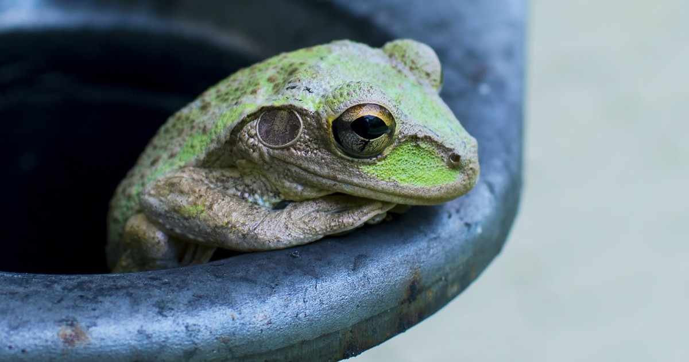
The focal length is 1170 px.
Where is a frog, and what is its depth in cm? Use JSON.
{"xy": [293, 157], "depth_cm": 16.8}
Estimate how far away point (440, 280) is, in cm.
16.7
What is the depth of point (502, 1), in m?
0.22
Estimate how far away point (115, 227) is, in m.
0.19
